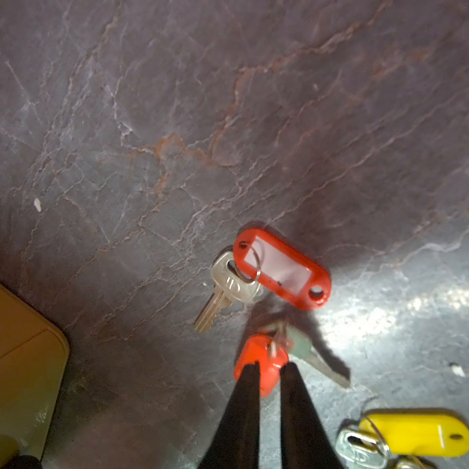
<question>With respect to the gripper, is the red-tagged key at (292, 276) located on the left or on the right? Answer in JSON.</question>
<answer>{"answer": "right"}</answer>
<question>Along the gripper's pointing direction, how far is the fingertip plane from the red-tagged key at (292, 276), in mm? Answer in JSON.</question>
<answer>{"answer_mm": 37}</answer>
